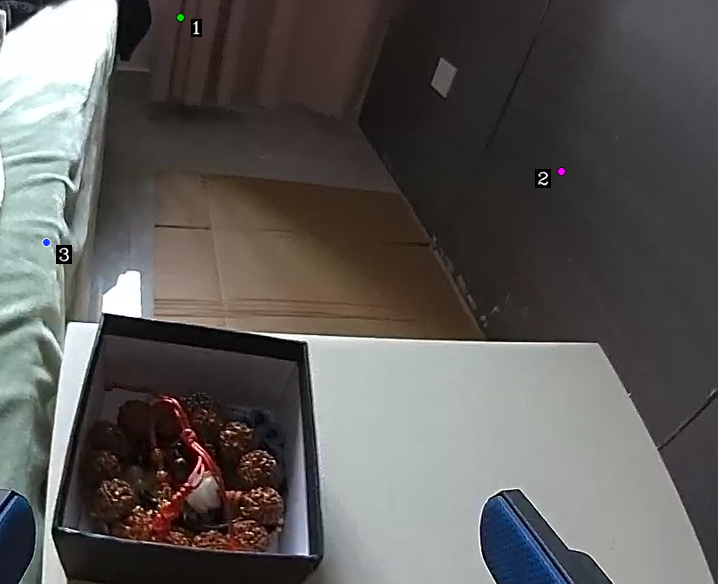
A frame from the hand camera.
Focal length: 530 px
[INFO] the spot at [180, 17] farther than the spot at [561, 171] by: 0.314 metres
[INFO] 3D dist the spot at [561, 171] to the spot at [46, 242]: 0.891 metres
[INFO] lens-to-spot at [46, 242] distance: 0.355 metres
